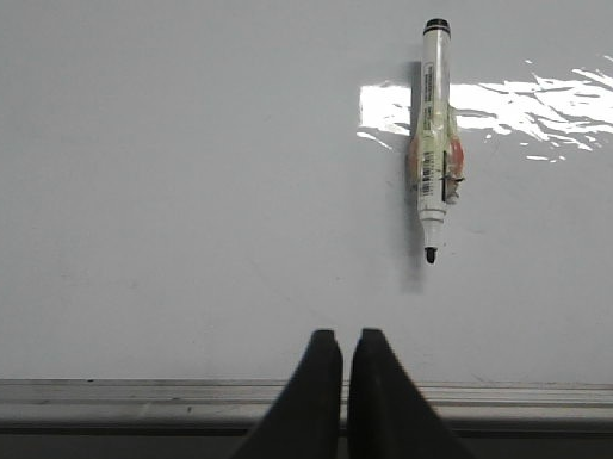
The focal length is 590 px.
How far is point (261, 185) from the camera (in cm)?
31.8
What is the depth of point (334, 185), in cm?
32.0
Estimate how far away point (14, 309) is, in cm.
29.0
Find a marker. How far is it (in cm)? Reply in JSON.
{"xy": [435, 156], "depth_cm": 29.9}
